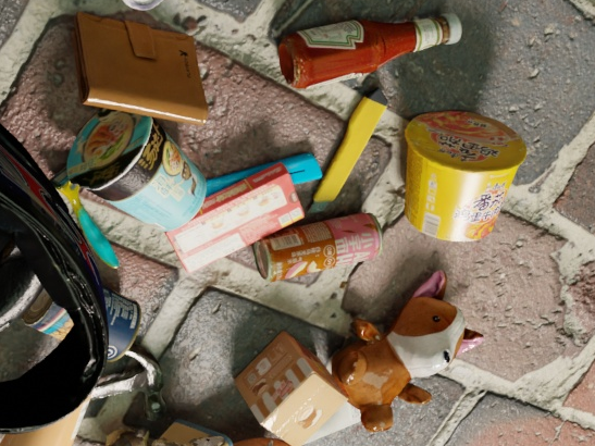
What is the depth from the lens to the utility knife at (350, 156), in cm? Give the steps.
Edge pixels: (380, 89), (314, 212)
Physical size across the line of sight ≈ 16.3 cm
Size in pixels = sqrt((380 - 314)^2 + (212 - 89)^2) = 140 px
Focal length ≈ 1000 px
Distance from the camera = focal length * physical size / size in pixels = 1000 * 16.3 / 140 = 116.4 cm
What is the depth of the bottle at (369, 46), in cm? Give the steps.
Edge pixels: (279, 64), (462, 25)
Physical size across the line of sight ≈ 20.3 cm
Size in pixels = sqrt((462 - 279)^2 + (64 - 25)^2) = 187 px
Distance from the camera = focal length * physical size / size in pixels = 1000 * 20.3 / 187 = 108.6 cm
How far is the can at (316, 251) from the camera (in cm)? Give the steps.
Edge pixels: (254, 260), (381, 231)
Physical size across the line of sight ≈ 15.4 cm
Size in pixels = sqrt((381 - 254)^2 + (260 - 231)^2) = 130 px
Distance from the camera = focal length * physical size / size in pixels = 1000 * 15.4 / 130 = 118.5 cm
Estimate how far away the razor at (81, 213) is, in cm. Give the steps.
Edge pixels: (61, 171), (114, 268)
Physical size across the line of sight ≈ 12.0 cm
Size in pixels = sqrt((114 - 61)^2 + (268 - 171)^2) = 111 px
Distance from the camera = focal length * physical size / size in pixels = 1000 * 12.0 / 111 = 108.1 cm
